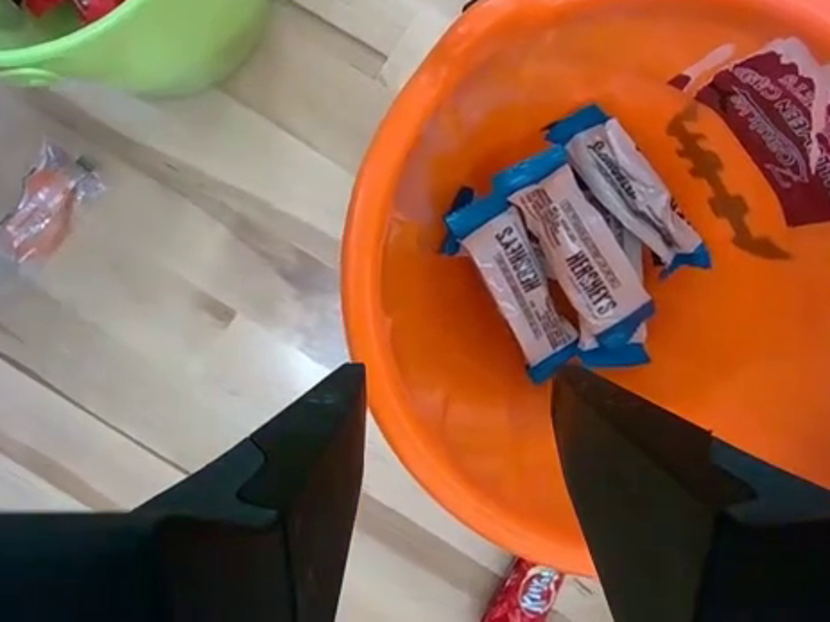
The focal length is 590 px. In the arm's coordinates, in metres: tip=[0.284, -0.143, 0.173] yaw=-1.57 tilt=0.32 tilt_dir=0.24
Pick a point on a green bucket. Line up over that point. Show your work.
Green bucket: at (167, 45)
Going straight down, the gripper lands at: (468, 322)
Error right in the image ≈ -0.107 m
Error up in the image ≈ 0.103 m
Image right, in the arm's axes = (cos(yaw), sin(yaw)) = (cos(-1.57), sin(-1.57)) = (0.001, -1.000)
Image up, in the arm's axes = (-sin(yaw), cos(yaw)) = (1.000, 0.001)
Move = error right * image right + error up * image up = -0.107 * (0.001, -1.000) + 0.103 * (1.000, 0.001) = (0.103, 0.107) m
Target = tip + move = (0.284, -0.143) + (0.103, 0.107) = (0.387, -0.036) m
Distance to move = sqrt(0.103^2 + 0.107^2) = 0.149 m
Already lined up (within 0.02 m)? 0.149 >= 0.02, so no
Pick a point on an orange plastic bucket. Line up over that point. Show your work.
Orange plastic bucket: at (809, 337)
Going straight down, the gripper lands at: (468, 322)
Error right in the image ≈ 0.114 m
Error up in the image ≈ 0.002 m
Image right, in the arm's axes = (cos(yaw), sin(yaw)) = (cos(-1.57), sin(-1.57)) = (0.001, -1.000)
Image up, in the arm's axes = (-sin(yaw), cos(yaw)) = (1.000, 0.001)
Move = error right * image right + error up * image up = 0.114 * (0.001, -1.000) + 0.002 * (1.000, 0.001) = (0.002, -0.114) m
Target = tip + move = (0.284, -0.143) + (0.002, -0.114) = (0.286, -0.257) m
Distance to move = sqrt(0.002^2 + (-0.114)^2) = 0.114 m
Already lined up (within 0.02 m)? 0.114 >= 0.02, so no
